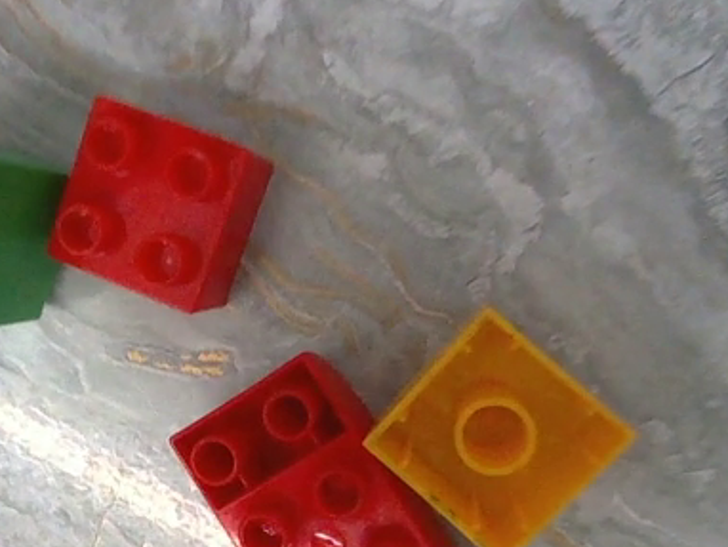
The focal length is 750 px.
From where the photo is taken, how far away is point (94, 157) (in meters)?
0.13

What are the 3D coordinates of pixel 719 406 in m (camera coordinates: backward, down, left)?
(-0.143, 0.025, -0.065)

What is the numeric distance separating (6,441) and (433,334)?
0.10 m

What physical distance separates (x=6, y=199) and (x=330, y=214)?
0.06 metres

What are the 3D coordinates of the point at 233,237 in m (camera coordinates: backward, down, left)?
(-0.140, -0.007, 0.025)

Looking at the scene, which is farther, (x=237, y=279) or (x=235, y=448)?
(x=237, y=279)

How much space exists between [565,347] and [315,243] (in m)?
0.05

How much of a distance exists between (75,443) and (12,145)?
0.07 meters

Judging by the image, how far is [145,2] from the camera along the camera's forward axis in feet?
0.50

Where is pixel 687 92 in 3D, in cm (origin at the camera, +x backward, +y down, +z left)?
(-14.2, -3.2, -5.7)

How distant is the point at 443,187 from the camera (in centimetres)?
14.7

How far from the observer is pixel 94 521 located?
0.511 ft

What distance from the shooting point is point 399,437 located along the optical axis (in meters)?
0.13

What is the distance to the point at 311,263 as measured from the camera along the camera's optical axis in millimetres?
150

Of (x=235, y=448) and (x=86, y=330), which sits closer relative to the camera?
(x=235, y=448)

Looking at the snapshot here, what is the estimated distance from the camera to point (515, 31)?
14.5cm

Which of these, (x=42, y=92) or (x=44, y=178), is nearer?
(x=44, y=178)

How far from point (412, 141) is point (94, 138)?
60mm

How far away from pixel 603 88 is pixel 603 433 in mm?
63

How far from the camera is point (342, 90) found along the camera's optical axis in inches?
5.84

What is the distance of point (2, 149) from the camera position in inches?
5.93
